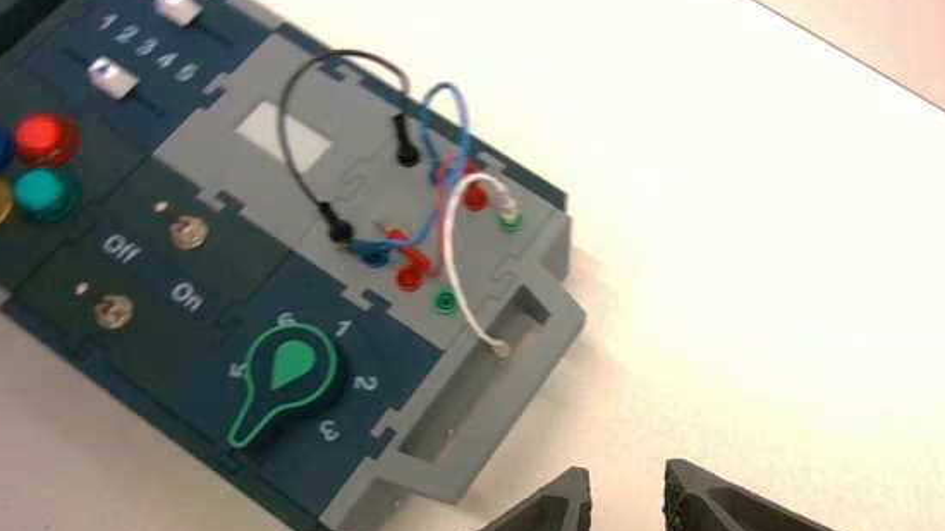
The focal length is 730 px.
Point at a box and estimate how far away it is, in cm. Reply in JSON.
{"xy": [275, 397], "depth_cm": 33.2}
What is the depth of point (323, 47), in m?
0.413
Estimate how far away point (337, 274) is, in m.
0.373
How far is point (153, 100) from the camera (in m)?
0.398
